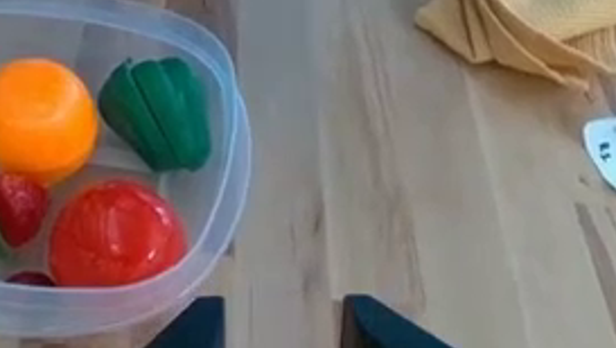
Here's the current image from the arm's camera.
Dragging the red tomato near (113, 233) to the left in the image: away from the centre or toward the centre?
1. toward the centre
2. away from the centre
=> 2
Pulling the red tomato near (113, 233) toward the side edge of the photo it's farthest from: right or left?
1. right
2. left
=> 1
